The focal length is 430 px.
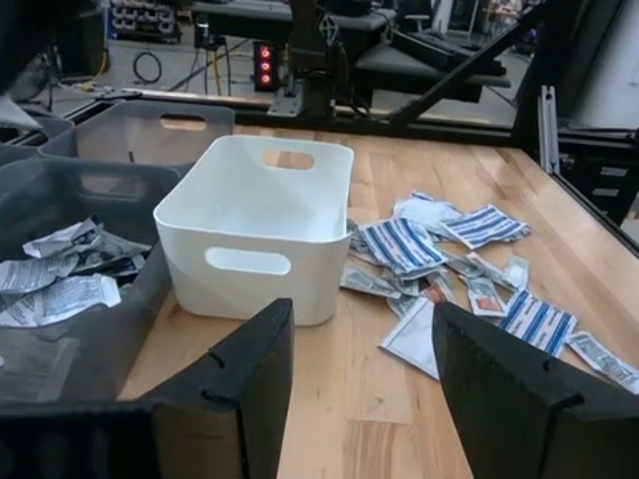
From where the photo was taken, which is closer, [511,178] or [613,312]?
[613,312]

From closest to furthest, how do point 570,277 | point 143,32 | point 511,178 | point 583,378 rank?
point 583,378 → point 570,277 → point 511,178 → point 143,32

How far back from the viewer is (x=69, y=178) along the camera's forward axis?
15.92 inches

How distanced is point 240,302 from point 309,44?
498 millimetres

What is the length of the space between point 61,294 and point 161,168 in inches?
6.05

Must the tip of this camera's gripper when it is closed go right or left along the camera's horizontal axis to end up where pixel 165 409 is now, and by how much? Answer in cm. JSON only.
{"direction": "left", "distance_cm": 2.6}

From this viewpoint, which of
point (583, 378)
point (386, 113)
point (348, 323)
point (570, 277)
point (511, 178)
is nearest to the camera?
point (583, 378)

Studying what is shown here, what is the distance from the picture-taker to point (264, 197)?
17.93 inches

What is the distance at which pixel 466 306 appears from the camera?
36.0 cm

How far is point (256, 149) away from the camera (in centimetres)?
43.8

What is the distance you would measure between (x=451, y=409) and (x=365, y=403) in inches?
7.73

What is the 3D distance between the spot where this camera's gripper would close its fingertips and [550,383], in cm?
5.0

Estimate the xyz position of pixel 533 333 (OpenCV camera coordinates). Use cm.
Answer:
(16.9, 7.4, 33.4)

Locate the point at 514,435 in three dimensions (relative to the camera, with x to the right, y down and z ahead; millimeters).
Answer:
(31, 32, 68)

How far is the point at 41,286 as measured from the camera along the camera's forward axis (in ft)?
0.95

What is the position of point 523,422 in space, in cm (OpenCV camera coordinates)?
(3.2, 2.8, 6.5)

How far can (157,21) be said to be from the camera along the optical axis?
407.1 centimetres

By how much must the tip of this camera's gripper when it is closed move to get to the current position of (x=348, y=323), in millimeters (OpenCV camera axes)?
(10, 46, 225)

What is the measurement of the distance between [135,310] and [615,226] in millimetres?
527

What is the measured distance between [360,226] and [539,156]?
16.78 inches

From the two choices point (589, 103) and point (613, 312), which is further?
point (589, 103)

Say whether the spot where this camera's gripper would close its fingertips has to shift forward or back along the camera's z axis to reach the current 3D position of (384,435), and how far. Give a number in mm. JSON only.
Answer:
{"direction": "forward", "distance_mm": 148}

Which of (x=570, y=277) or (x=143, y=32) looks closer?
(x=570, y=277)

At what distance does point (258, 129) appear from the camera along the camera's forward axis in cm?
74.3

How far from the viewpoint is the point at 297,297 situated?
30.1 cm

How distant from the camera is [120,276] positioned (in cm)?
34.3

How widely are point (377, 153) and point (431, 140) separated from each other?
123 millimetres
